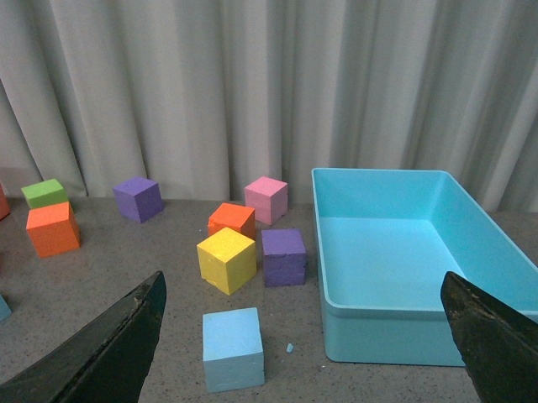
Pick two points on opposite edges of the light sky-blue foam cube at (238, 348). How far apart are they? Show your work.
Real span ≈ 5.8 cm
Endpoints: (203, 353), (262, 346)
Apparent span = √((262 − 203)² + (353 − 346)²) = 59 px
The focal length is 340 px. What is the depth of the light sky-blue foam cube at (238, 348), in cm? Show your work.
Distance from the camera = focal length × real span ÷ apparent span = 340 × 5.8 ÷ 59 = 33.4 cm
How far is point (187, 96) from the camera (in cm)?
60.0
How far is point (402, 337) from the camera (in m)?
0.341
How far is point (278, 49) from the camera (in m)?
0.573
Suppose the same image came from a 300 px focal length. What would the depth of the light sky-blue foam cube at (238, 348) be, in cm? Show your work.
Distance from the camera = focal length × real span ÷ apparent span = 300 × 5.8 ÷ 59 = 29.5 cm
